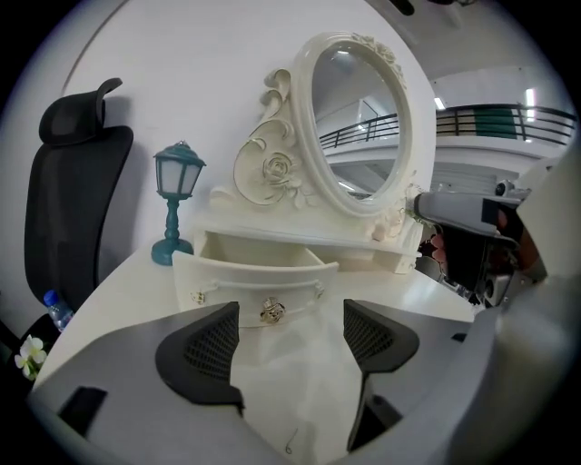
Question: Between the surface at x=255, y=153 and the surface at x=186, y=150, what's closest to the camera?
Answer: the surface at x=186, y=150

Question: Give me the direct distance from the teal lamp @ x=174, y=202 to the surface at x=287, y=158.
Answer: 8.6 inches

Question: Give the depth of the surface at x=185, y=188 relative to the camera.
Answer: 6.6 inches

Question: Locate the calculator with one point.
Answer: not in this picture

